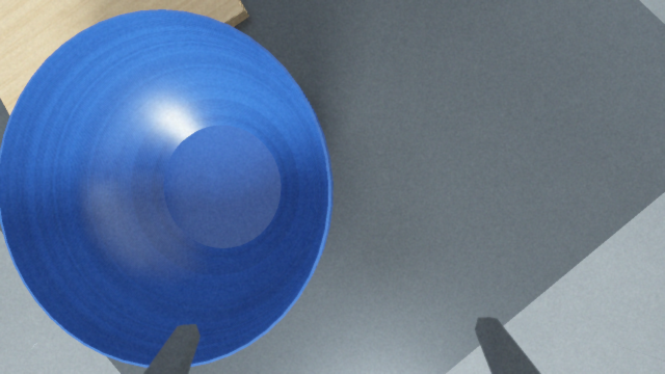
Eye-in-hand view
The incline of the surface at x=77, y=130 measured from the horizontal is 64 degrees.
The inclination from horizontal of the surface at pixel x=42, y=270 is 85 degrees.
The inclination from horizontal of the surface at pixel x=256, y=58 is 75 degrees.
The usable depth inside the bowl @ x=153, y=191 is 6.6 centimeters.
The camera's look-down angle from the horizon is 82 degrees.
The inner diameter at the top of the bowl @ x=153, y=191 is 14.8 centimeters.
